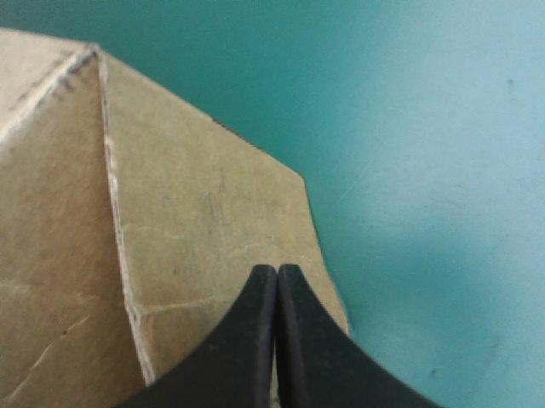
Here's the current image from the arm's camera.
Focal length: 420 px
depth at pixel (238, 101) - 0.297 meters
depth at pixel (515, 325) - 0.222 meters
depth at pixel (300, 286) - 0.103 meters
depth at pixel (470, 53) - 0.248 meters
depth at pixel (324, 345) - 0.078 meters
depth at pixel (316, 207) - 0.268 meters
